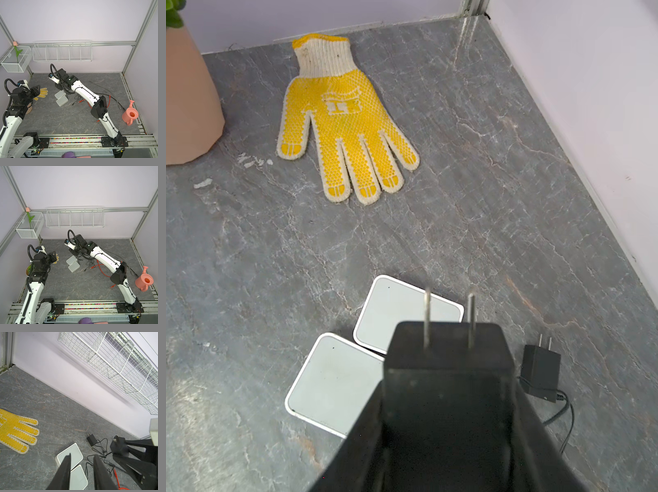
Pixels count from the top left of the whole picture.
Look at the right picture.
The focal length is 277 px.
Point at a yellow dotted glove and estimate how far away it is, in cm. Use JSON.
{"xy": [344, 115], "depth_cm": 36.4}
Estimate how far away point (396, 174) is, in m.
0.356
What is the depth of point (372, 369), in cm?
27.0
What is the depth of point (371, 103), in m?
0.369
